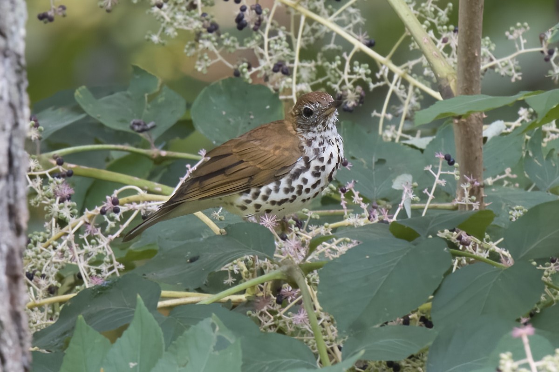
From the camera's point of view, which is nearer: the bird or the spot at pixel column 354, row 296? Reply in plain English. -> The spot at pixel column 354, row 296 is closer to the camera.
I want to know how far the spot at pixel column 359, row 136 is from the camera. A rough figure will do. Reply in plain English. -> It's about 77 cm away.
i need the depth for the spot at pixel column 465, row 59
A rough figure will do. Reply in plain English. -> Approximately 70 cm.
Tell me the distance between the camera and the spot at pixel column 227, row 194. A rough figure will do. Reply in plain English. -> The spot at pixel column 227, row 194 sits about 80 cm away.
